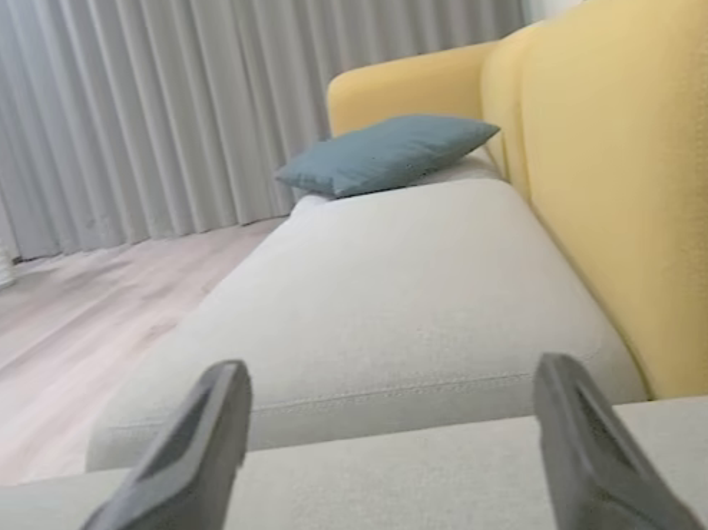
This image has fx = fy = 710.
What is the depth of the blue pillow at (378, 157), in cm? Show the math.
True size ≈ 51.3 cm
Opposite edges: (292, 187), (483, 123)
Size in the image = √((483 − 292)² + (187 − 123)²) = 201 px
Distance from the camera = focal length × true size ÷ size in the image = 710 × 51.3 ÷ 201 = 181.2 cm
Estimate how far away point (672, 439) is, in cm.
40.6
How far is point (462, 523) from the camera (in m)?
0.355
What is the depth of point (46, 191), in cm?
393.6
